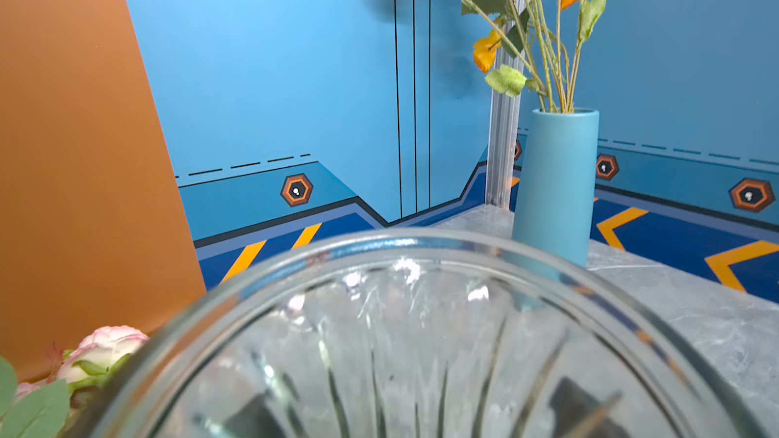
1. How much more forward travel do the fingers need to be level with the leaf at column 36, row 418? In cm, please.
8.3 cm
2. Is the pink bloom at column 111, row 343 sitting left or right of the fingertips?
Left
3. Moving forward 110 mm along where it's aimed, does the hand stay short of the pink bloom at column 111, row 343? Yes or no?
Yes
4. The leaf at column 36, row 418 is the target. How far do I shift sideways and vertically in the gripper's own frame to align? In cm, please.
Left: 25.9 cm and down: 12.8 cm
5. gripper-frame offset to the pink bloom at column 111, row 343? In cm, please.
Left: 26.6 cm, down: 13.4 cm and forward: 15.0 cm
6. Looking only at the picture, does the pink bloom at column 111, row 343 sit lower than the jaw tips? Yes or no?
No
